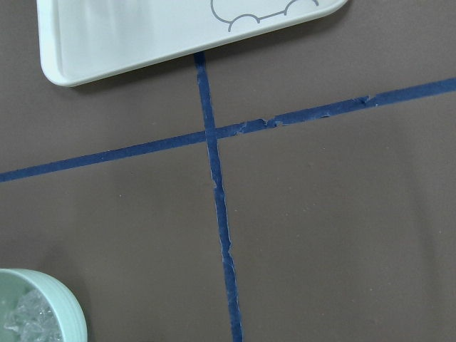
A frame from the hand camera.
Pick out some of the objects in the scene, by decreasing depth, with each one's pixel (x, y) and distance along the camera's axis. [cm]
- white plastic tray: [81, 41]; 34.0 cm
- mint green bowl: [14, 283]; 30.8 cm

